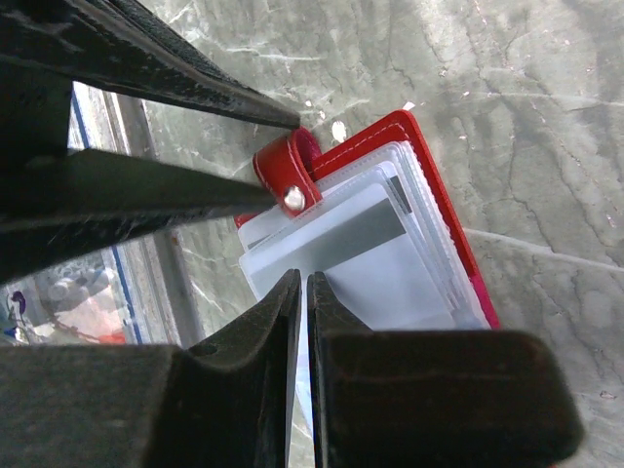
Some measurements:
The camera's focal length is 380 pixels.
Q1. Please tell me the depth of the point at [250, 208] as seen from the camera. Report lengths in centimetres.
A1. About 14 cm from the camera.

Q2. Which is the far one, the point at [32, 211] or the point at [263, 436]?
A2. That's the point at [32, 211].

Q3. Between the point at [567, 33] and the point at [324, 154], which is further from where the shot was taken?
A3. The point at [324, 154] is further.

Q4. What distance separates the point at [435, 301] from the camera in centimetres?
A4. Maybe 13 cm.

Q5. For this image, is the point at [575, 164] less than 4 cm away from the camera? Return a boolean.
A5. false

